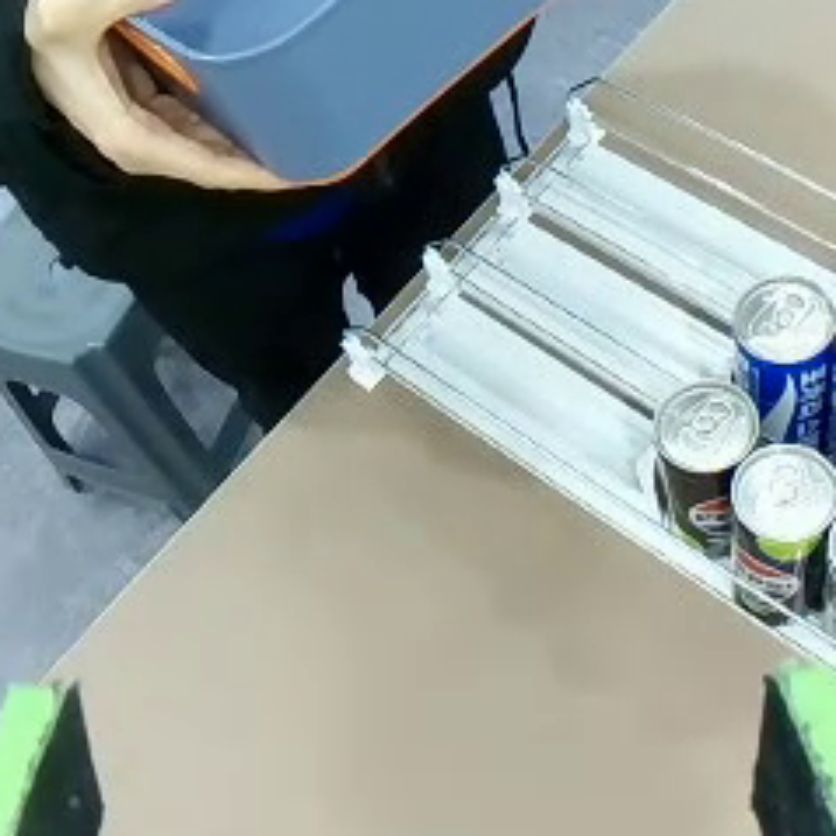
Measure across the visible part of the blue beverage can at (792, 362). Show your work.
Actual span ≈ 4.3 cm
Edges: (743, 362), (830, 362)
Apparent span = 830 - 743 = 87 px
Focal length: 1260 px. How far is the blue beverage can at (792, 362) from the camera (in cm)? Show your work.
Distance from the camera = focal length * actual span / apparent span = 1260 * 4.3 / 87 = 62.3 cm
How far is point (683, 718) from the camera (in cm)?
64.3
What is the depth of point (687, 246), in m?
0.793
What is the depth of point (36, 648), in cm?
171.8
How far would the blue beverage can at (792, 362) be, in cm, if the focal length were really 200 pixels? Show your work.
Distance from the camera = focal length * actual span / apparent span = 200 * 4.3 / 87 = 9.9 cm
